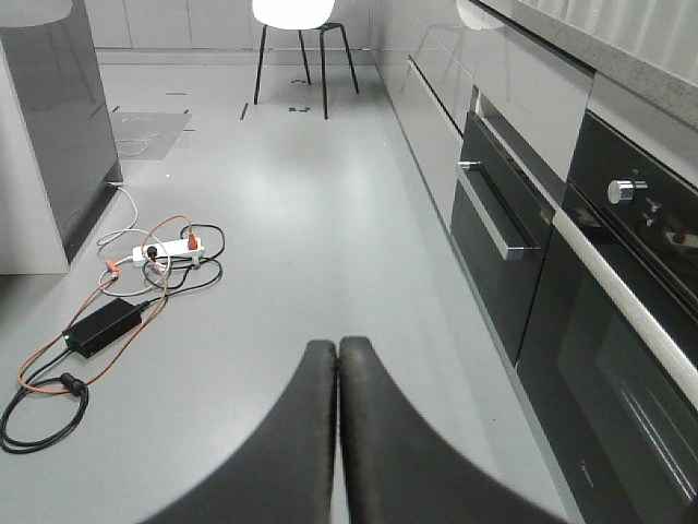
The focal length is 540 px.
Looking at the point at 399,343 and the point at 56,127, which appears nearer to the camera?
the point at 399,343

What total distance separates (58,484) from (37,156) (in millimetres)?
888

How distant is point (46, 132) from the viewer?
157.9 centimetres

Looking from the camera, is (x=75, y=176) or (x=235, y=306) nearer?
(x=235, y=306)

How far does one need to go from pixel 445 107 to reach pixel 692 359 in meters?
1.274

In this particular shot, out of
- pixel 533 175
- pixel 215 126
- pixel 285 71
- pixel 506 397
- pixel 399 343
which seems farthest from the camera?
pixel 285 71

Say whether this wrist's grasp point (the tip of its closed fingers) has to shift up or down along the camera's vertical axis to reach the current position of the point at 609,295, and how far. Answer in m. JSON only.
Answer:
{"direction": "down", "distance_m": 0.052}

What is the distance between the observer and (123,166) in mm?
2362

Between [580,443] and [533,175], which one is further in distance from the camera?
[533,175]

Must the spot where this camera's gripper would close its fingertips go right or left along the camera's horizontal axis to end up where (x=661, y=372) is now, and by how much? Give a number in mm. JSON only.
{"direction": "right", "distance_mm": 411}

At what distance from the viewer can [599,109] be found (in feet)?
2.627

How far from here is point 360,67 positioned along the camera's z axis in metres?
3.712

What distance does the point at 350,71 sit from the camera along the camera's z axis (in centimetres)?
364.5

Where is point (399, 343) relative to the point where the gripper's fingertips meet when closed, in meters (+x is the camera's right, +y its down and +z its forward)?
(0.171, 0.249, 1.324)

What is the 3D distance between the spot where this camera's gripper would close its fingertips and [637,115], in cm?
73.3

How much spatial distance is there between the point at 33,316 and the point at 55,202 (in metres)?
0.343

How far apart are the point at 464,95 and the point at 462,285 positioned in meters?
0.567

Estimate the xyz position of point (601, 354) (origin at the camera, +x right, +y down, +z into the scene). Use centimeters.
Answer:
(41.0, 17.8, 83.9)

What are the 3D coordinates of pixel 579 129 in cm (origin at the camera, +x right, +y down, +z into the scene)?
(38.9, -17.5, 86.7)

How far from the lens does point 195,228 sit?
6.345 feet

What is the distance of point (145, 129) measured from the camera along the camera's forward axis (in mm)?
2740

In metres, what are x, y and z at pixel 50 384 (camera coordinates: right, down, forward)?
(-0.681, 0.348, 1.300)

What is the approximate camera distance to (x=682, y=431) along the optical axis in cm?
65.6

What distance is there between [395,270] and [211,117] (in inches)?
64.14

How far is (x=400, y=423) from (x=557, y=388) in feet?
3.409

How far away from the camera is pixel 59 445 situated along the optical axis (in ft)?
3.811

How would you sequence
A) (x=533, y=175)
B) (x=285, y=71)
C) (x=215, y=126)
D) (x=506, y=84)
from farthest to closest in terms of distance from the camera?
(x=285, y=71), (x=215, y=126), (x=506, y=84), (x=533, y=175)
